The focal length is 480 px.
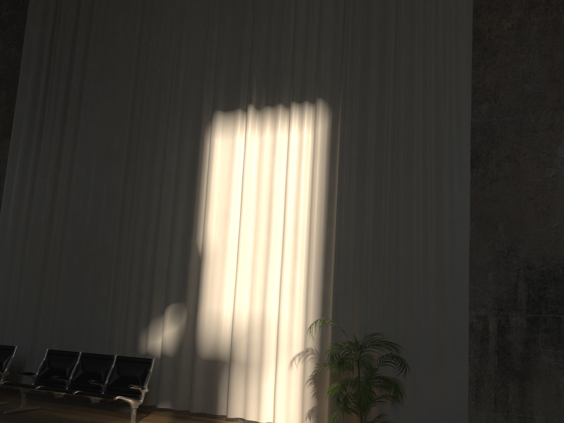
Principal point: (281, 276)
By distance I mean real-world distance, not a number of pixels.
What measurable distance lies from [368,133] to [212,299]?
3.09 metres

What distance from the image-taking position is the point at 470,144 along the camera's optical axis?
5.85 meters

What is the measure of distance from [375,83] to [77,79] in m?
5.12

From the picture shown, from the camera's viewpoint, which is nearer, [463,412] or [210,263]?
[463,412]

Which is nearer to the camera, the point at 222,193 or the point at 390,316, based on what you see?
the point at 390,316

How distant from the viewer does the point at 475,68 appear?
240 inches

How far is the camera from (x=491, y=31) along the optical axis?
6071mm

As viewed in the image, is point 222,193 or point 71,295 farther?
point 71,295

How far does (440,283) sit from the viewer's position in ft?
18.9

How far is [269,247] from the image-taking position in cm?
660

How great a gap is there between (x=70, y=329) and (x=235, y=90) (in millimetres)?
4494

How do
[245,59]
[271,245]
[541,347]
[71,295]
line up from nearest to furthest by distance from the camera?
[541,347] < [271,245] < [245,59] < [71,295]

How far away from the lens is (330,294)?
6210mm

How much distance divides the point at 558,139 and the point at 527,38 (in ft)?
4.40

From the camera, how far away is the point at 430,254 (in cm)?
583

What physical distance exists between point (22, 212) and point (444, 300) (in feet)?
23.4

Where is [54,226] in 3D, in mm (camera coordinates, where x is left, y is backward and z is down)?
(3828, -8136, -846)

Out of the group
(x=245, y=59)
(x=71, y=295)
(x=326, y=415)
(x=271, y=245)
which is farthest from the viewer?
(x=71, y=295)

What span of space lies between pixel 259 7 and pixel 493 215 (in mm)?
4479

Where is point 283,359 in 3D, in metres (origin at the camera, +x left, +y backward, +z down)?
(-0.03, -6.33, 1.08)

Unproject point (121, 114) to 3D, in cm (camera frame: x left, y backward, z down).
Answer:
(260, -783, -262)

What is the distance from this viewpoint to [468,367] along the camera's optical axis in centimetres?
569

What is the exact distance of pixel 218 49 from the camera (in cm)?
726
